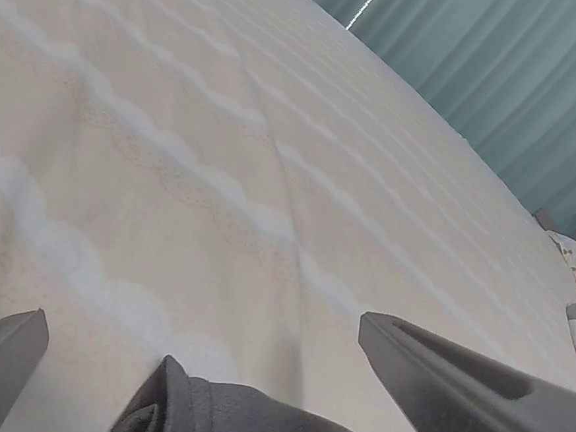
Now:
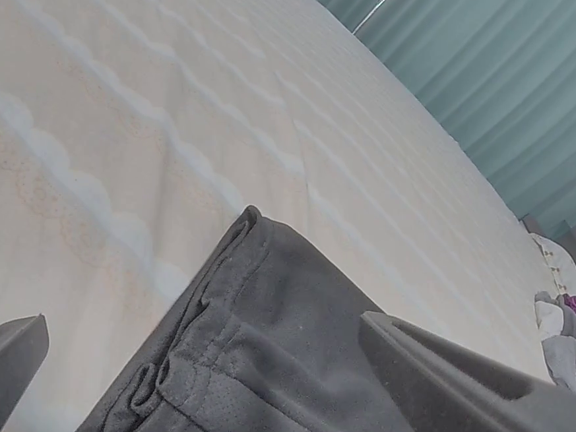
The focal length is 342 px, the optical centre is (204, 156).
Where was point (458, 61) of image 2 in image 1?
[460, 52]
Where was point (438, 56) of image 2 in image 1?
[439, 47]
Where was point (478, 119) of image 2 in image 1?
[486, 112]
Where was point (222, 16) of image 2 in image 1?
[179, 4]
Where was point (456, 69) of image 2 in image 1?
[458, 60]
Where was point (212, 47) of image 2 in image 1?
[153, 42]
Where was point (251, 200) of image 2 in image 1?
[188, 313]
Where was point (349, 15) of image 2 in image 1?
[340, 9]
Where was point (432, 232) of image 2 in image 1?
[468, 270]
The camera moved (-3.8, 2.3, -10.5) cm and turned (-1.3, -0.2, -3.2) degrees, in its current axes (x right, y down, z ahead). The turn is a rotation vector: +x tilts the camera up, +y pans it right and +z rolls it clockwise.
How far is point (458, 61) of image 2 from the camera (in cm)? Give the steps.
Match in image 1: (460, 52)
Lens distortion: too large to triangulate
Depth by eye ≈ 125.9 cm
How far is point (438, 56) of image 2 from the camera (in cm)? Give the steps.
Match in image 1: (439, 47)
Lens distortion: too large to triangulate
Depth by eye ≈ 129.7 cm
